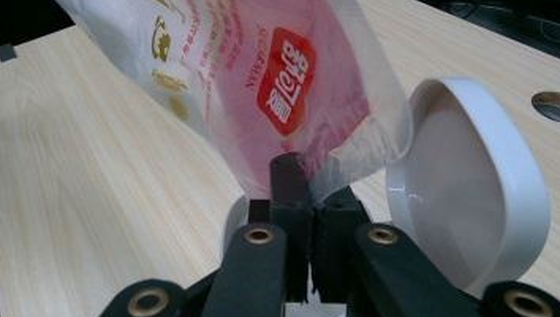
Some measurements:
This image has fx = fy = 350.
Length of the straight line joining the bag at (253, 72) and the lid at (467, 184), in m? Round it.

0.08 m

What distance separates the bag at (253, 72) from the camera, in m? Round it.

0.12 m

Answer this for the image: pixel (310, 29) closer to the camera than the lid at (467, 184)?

yes

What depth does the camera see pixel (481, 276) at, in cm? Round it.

9 cm

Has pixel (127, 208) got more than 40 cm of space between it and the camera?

no

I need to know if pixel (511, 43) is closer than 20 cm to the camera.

no

